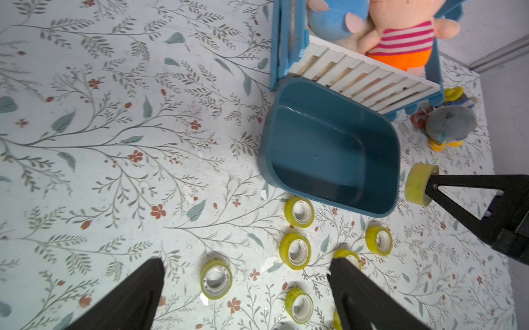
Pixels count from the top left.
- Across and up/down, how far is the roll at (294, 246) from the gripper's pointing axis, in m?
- Right by 0.071 m, down by 0.164 m
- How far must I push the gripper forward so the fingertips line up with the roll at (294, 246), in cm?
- Around 15.1 cm
